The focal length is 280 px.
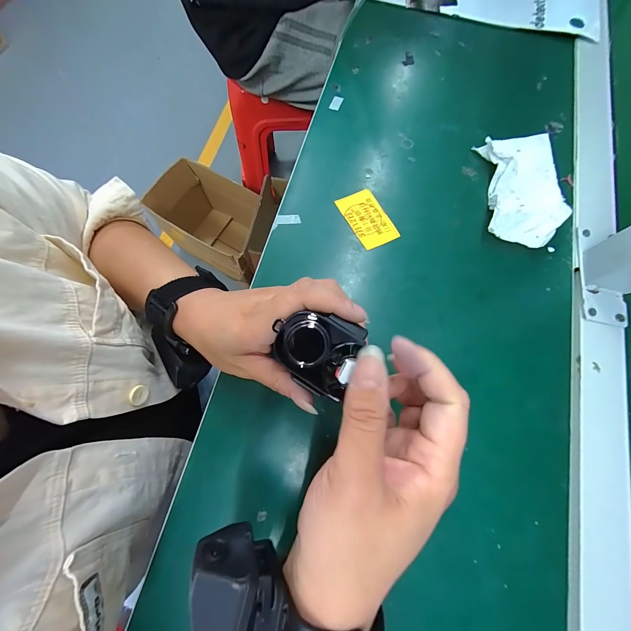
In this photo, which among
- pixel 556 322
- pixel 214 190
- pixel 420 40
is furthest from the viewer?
pixel 214 190

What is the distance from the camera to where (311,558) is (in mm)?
122

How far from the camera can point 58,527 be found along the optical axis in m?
0.151

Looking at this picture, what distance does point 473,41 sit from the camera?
0.366 meters

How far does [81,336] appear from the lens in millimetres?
183

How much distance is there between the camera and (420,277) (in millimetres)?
269

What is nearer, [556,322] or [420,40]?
[556,322]

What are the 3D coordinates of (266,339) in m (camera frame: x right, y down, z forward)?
(-0.031, 0.015, 0.177)

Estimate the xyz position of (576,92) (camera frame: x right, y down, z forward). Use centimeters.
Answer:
(31.4, -26.8, 33.7)

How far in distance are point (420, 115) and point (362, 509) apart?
1.281ft

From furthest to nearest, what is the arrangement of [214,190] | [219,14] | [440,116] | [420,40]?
[214,190]
[219,14]
[420,40]
[440,116]

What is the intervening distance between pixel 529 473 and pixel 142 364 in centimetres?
31.6

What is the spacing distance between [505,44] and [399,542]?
55.6 centimetres

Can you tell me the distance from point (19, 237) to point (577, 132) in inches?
21.30

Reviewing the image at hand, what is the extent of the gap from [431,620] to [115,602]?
212 millimetres

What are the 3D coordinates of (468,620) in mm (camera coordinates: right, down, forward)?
(107, 213, 196)

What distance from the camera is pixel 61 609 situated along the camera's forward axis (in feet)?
0.469

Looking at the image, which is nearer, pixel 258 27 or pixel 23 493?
pixel 23 493

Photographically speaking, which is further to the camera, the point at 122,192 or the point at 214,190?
the point at 214,190

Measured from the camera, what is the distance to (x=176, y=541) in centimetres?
20.9

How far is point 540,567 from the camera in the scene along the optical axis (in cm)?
20.3

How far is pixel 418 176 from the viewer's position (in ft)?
1.001

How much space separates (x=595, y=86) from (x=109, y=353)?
59.6 centimetres
